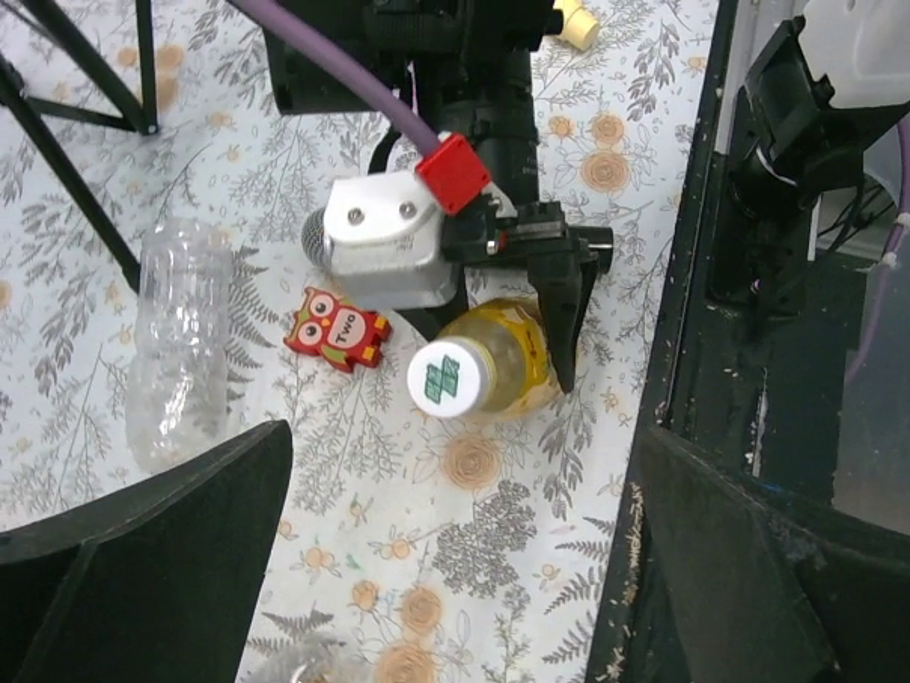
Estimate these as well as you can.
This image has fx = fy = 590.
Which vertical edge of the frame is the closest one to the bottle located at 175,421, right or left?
Left.
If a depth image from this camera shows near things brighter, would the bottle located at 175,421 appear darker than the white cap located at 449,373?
Yes.
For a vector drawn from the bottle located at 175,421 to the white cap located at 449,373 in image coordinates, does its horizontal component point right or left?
Right.
